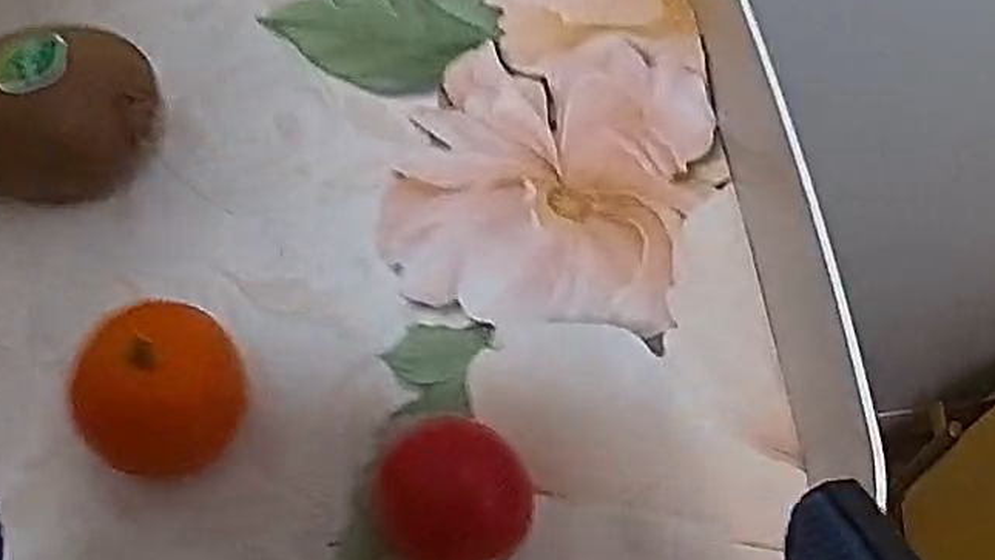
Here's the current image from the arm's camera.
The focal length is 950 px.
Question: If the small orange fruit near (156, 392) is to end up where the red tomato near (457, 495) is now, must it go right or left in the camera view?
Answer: right

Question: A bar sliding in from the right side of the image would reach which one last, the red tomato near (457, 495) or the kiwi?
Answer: the kiwi

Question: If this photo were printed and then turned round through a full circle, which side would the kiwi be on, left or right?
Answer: left

